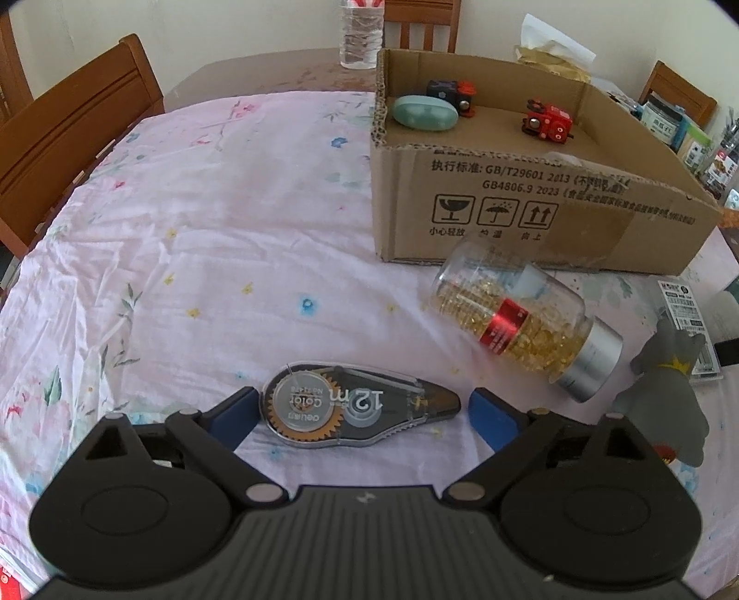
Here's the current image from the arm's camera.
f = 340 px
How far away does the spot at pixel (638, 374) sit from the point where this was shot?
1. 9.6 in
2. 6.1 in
2
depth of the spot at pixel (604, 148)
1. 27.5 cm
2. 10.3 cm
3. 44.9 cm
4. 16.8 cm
1
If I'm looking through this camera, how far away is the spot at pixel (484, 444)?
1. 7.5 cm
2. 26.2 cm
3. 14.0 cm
3
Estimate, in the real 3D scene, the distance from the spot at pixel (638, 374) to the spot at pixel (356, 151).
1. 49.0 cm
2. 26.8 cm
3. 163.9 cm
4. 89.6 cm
2
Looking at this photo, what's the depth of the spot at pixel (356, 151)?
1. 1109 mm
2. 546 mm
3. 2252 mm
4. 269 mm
4
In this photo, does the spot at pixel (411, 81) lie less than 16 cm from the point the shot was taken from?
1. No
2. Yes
1
